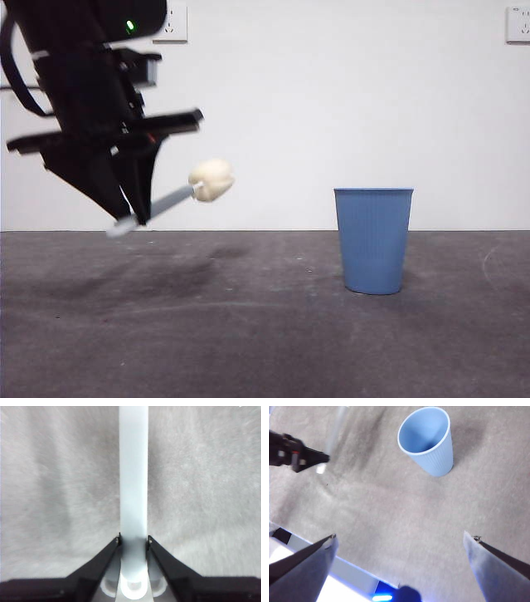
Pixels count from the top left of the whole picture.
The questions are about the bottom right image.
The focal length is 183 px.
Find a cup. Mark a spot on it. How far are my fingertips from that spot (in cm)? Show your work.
Where the fingertips would meet: pixel (402, 538), depth ≈ 13.4 cm
Cup: pixel (427, 440), depth ≈ 35.4 cm
Ahead = object depth − fingertip depth = 35.4 − 13.4 = 22.0 cm
Right of the fingertips ≈ 4.8 cm
Down from the fingertips ≈ -14.7 cm
Straight-line distance = √(ahead² + right² + down²) = √(22.0² + 4.8² + (-14.7)²) = 26.9 cm
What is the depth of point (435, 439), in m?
0.353
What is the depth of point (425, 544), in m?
0.340
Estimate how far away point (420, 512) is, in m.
0.361
